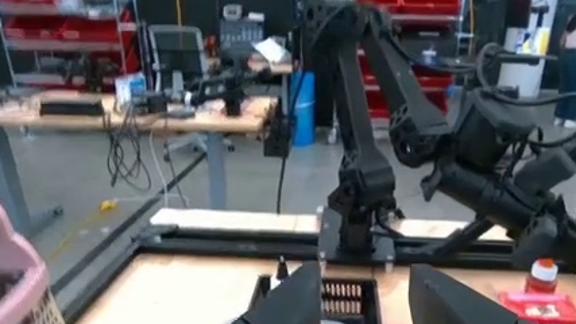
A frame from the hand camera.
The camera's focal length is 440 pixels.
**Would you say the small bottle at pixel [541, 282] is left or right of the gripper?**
right

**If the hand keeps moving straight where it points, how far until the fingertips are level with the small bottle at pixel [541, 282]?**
306 millimeters

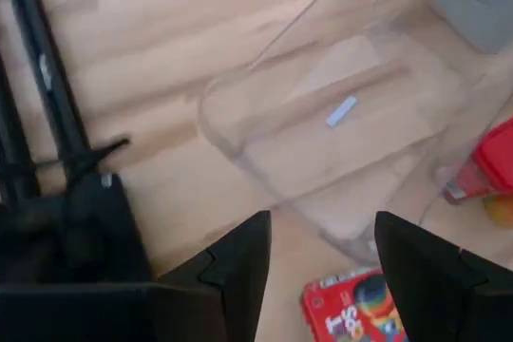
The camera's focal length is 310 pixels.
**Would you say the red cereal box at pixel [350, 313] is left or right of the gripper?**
right

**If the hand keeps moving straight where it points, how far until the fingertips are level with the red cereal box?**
95 millimeters

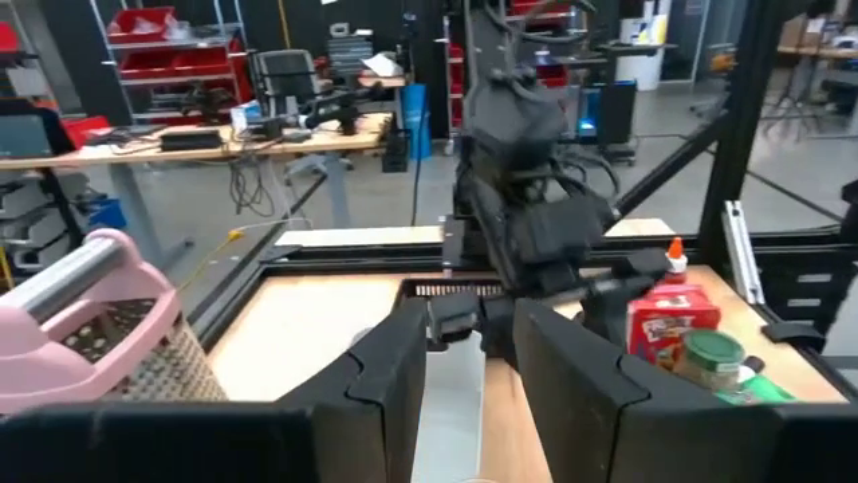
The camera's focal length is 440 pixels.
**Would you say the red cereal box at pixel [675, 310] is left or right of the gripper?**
right

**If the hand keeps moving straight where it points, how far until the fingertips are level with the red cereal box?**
222 millimeters

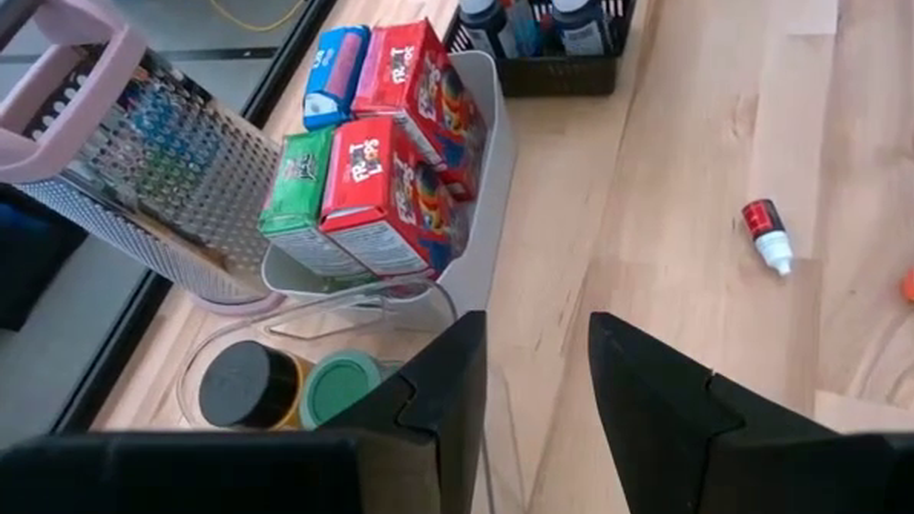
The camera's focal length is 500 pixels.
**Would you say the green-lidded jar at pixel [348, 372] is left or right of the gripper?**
left

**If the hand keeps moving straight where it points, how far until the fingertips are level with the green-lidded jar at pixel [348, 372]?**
109 millimeters

